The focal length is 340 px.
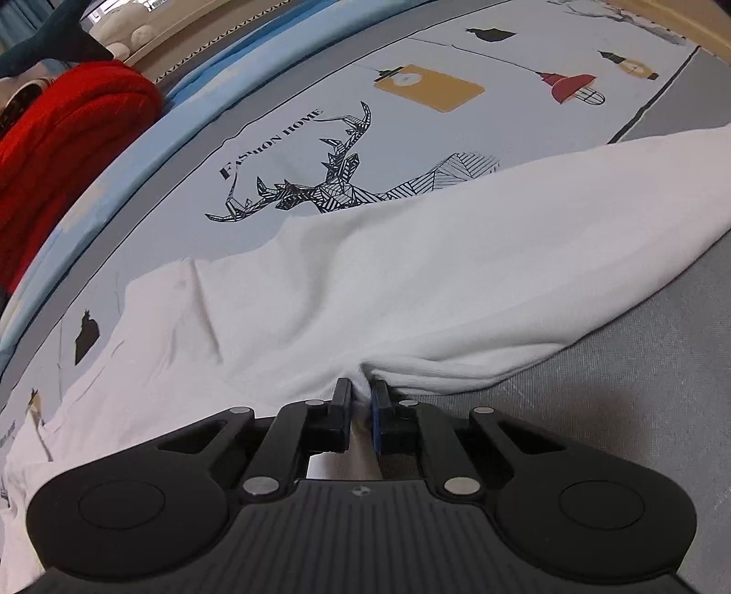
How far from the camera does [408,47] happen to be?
0.341 m

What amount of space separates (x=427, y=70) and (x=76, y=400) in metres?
0.501

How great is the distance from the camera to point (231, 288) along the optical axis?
0.218 metres

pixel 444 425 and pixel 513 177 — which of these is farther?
pixel 513 177

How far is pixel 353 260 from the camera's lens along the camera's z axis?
17.9 centimetres

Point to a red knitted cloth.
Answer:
[68, 119]

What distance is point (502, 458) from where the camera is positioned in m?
0.065

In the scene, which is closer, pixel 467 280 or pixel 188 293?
pixel 467 280

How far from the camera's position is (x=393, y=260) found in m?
0.171

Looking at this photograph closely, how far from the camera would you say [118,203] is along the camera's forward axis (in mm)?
387

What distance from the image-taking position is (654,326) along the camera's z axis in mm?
131

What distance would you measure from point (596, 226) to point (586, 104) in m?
0.158

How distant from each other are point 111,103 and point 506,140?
627 millimetres

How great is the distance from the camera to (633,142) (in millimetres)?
174

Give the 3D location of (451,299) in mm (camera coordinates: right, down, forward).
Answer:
(41, -3, 151)

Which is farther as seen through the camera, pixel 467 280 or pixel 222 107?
pixel 222 107

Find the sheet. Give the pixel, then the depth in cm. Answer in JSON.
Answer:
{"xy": [283, 151], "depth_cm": 29.3}

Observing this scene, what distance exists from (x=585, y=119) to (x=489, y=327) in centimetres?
22.0

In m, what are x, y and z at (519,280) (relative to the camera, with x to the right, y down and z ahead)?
(0.072, -0.012, 0.145)
